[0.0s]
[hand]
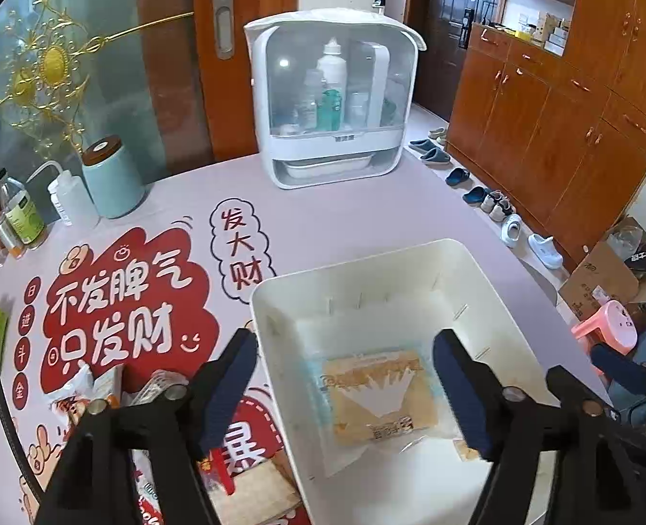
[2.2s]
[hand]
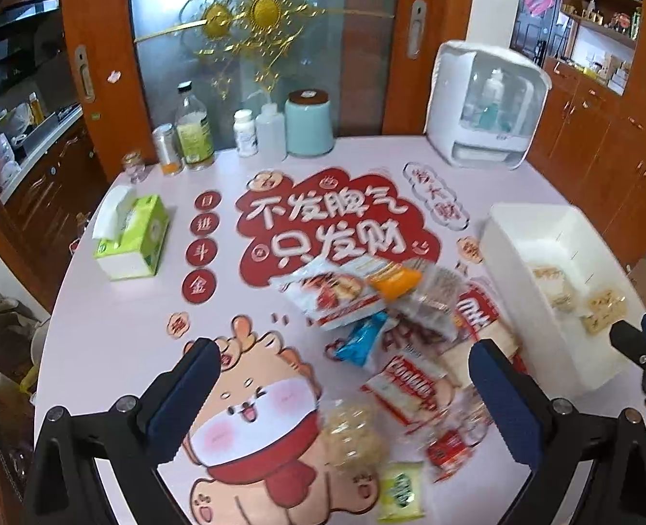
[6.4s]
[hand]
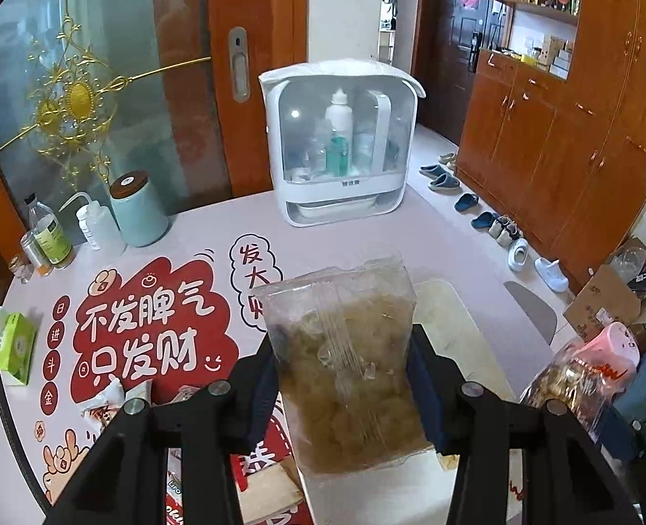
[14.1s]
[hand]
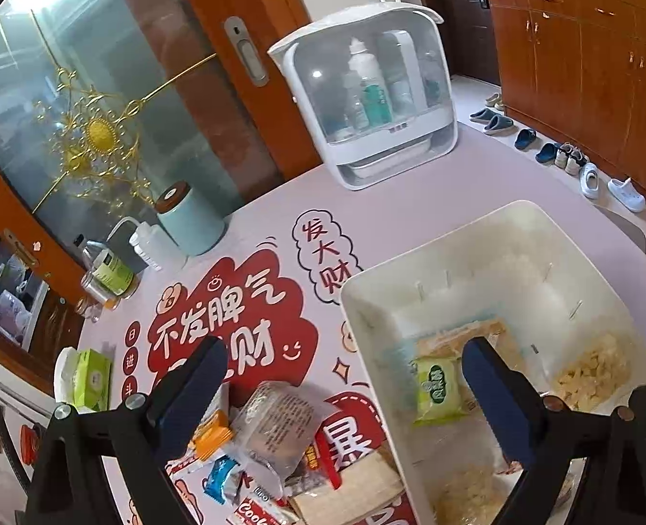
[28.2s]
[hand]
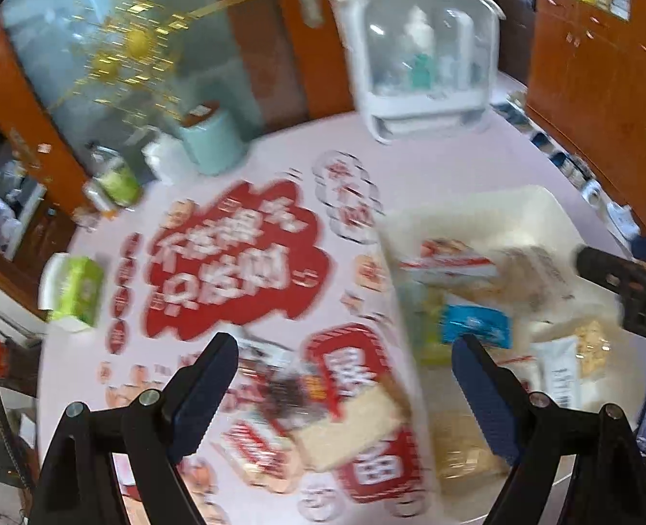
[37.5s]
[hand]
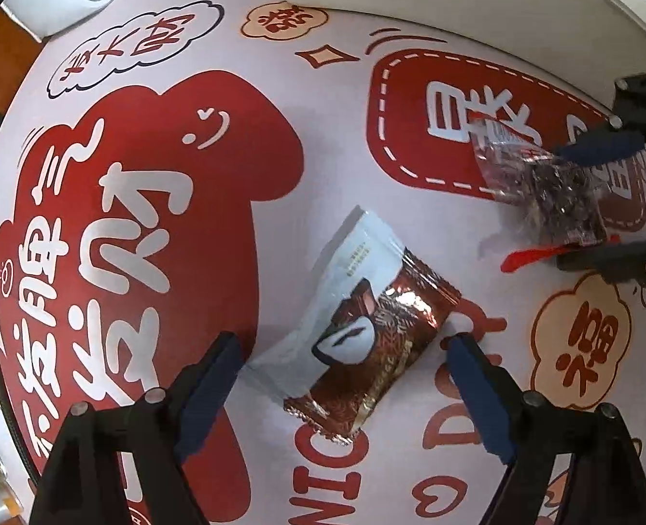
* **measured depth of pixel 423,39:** 5.3 in
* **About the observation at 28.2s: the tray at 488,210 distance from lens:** 12.7 in
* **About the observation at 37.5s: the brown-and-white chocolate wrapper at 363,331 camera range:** 4.5 in
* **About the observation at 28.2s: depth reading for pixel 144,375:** 14.3 in
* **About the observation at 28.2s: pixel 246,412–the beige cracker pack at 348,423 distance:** 4.9 in
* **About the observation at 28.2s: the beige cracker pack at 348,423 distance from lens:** 10.8 in
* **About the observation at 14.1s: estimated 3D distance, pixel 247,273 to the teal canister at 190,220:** 6.6 in
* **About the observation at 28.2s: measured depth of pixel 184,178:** 22.3 in
